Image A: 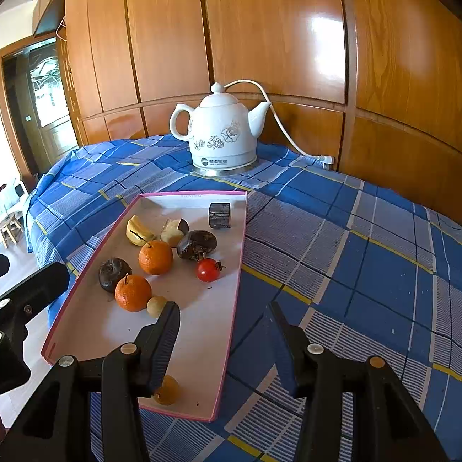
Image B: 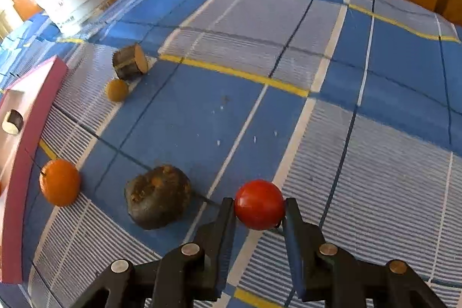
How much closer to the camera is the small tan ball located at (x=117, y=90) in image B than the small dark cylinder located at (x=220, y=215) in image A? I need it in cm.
9.1 cm.

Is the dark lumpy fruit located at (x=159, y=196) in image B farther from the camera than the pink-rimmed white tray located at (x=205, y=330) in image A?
Nope.

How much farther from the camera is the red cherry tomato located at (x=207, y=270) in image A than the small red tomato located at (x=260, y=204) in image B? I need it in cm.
12.1 cm.

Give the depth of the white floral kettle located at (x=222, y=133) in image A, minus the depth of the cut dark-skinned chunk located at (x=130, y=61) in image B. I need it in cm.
19.0 cm.

